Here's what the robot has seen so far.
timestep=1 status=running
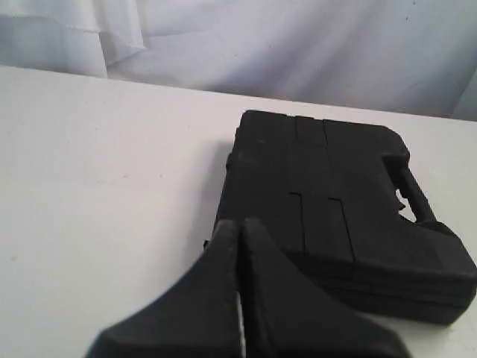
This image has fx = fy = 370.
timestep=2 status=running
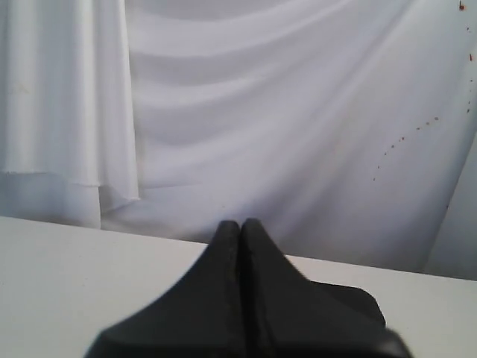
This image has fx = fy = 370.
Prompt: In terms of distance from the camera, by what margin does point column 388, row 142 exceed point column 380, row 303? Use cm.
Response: 21.9 centimeters

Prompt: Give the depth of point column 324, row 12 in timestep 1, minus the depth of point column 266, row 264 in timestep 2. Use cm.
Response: 63.9 centimeters

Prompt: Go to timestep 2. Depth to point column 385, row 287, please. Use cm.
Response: 64.6 centimeters

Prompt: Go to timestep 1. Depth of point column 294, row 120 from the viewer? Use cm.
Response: 46.7 centimeters

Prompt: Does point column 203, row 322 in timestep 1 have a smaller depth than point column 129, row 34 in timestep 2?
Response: yes

